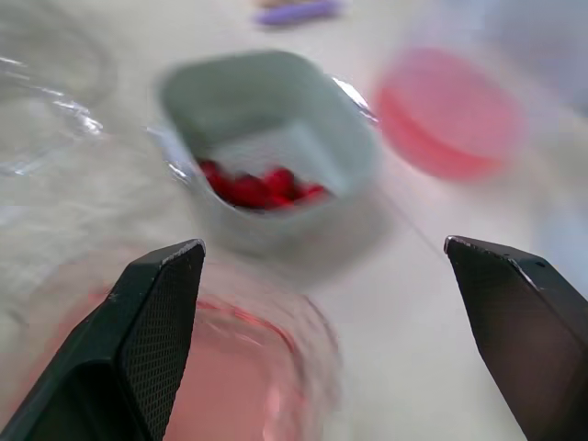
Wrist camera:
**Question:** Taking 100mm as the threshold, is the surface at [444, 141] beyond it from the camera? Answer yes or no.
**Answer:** yes

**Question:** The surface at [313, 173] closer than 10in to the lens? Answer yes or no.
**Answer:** no

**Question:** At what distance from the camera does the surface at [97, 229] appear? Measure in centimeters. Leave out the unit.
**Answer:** 24.5

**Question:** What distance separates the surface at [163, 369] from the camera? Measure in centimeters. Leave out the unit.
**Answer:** 7.0

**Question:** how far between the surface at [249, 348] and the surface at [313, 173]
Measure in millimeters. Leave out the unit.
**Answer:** 168

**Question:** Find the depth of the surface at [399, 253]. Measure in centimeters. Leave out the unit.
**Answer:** 30.3

